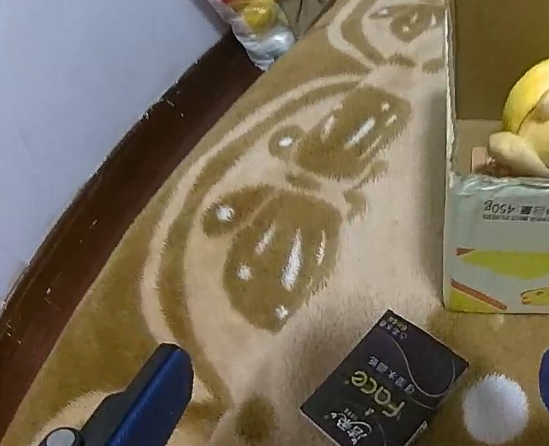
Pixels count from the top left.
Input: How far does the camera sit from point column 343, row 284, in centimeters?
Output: ~23.0 centimeters
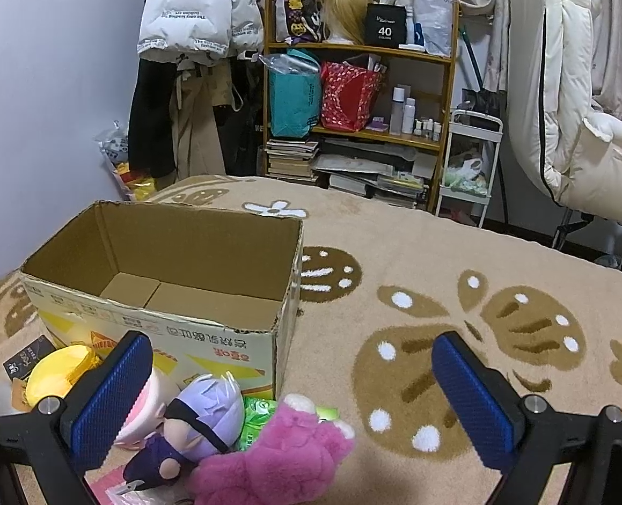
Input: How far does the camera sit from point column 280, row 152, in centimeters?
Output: ~123.1 centimeters
